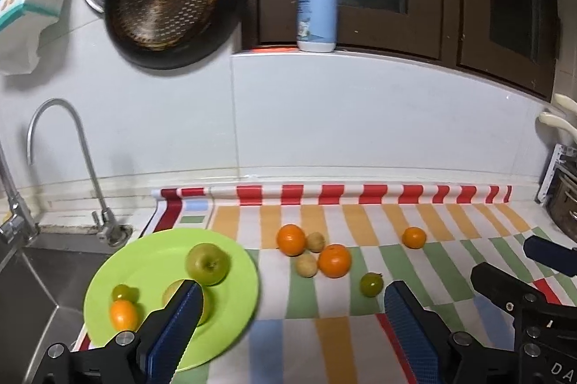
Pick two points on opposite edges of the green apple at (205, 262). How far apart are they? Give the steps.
Real span ≈ 5.1 cm
Edge pixels: (189, 251), (226, 276)
Apparent span = √((226 - 189)² + (276 - 251)²) = 45 px
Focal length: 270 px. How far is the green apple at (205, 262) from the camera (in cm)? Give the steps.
Depth = focal length × real span / apparent span = 270 × 5.1 / 45 = 30.6 cm
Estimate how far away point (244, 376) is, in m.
0.217
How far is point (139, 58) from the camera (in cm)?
30.6
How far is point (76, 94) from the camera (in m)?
0.337
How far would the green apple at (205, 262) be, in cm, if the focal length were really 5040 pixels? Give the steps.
Depth = focal length × real span / apparent span = 5040 × 5.1 / 45 = 571.2 cm
